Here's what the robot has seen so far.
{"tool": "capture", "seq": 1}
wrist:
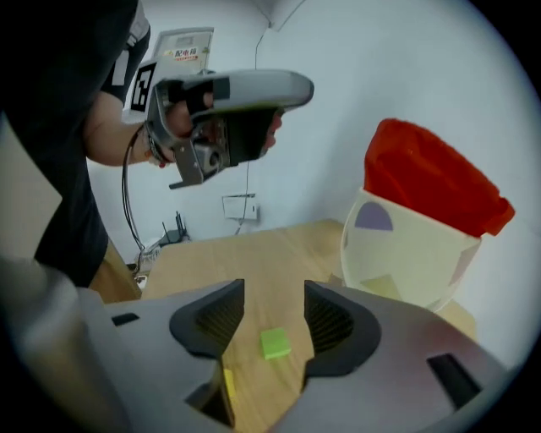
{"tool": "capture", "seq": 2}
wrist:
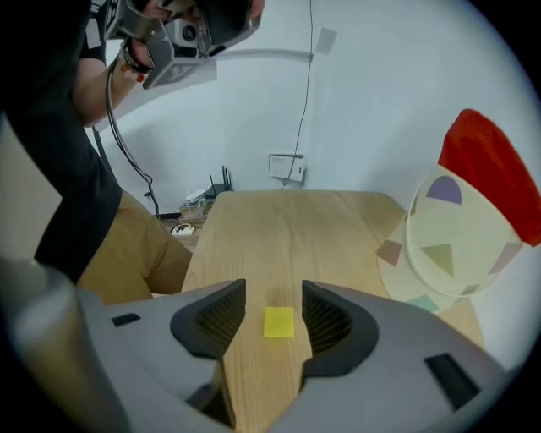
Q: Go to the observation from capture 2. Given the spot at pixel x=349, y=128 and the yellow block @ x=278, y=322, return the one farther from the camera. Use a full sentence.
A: For the spot at pixel x=349, y=128 versus the yellow block @ x=278, y=322, the deeper object is the spot at pixel x=349, y=128.
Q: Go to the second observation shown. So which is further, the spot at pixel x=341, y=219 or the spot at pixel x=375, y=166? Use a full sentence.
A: Of the spot at pixel x=341, y=219 and the spot at pixel x=375, y=166, the one farther from the camera is the spot at pixel x=375, y=166.
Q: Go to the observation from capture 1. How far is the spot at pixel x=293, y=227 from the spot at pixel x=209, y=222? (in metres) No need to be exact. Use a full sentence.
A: As the crow flies, the spot at pixel x=293, y=227 to the spot at pixel x=209, y=222 is 0.88 m.
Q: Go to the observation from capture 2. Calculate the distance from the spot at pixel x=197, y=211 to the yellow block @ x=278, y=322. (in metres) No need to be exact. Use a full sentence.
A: The Euclidean distance from the spot at pixel x=197, y=211 to the yellow block @ x=278, y=322 measures 1.16 m.
